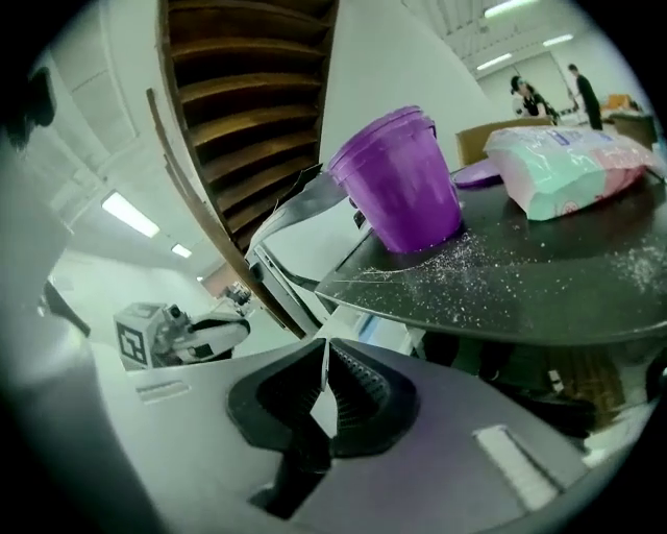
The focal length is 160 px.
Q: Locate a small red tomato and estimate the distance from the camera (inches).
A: This image doesn't seem to have a small red tomato in it.
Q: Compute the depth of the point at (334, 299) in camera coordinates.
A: The range from the camera to the point at (334, 299) is 9.1 in.
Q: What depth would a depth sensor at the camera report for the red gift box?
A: The camera can't see the red gift box from here.
